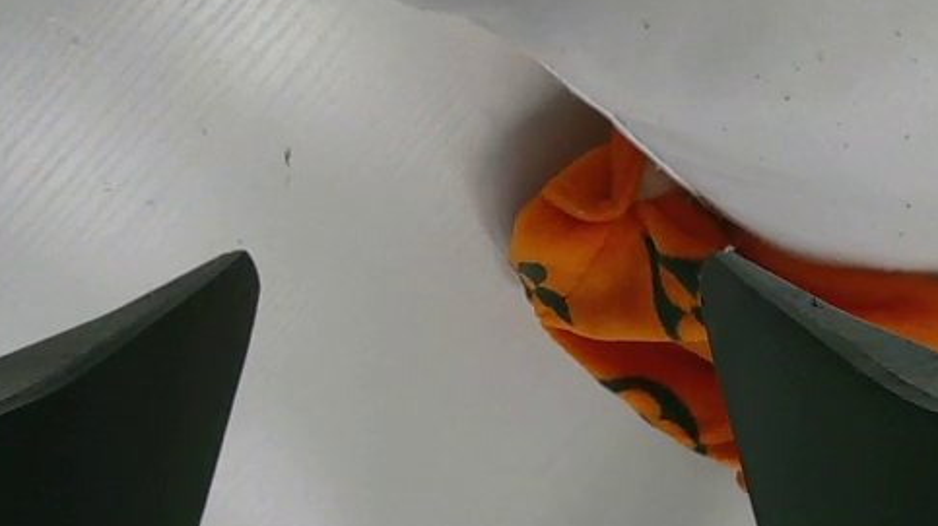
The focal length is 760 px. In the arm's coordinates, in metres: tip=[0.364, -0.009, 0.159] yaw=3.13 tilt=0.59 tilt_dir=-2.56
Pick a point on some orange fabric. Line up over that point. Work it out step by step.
Orange fabric: at (606, 259)
Going straight down, the gripper lands at: (268, 21)
Gap right in the image ~ 0.113 m
Gap up in the image ~ -0.110 m
Image right, in the arm's axes = (cos(yaw), sin(yaw)) = (cos(3.13), sin(3.13)) = (-1.000, 0.012)
Image up, in the arm's axes = (-sin(yaw), cos(yaw)) = (-0.012, -1.000)
Move = gap right * image right + gap up * image up = 0.113 * (-1.000, 0.012) + (-0.110) * (-0.012, -1.000) = (-0.112, 0.111) m
New position = tip + move = (0.364, -0.009) + (-0.112, 0.111) = (0.252, 0.102) m
Distance to move = sqrt((-0.112)**2 + 0.111**2) = 0.158 m
Lined up already (within 0.02 m)? 0.158 >= 0.02, so no
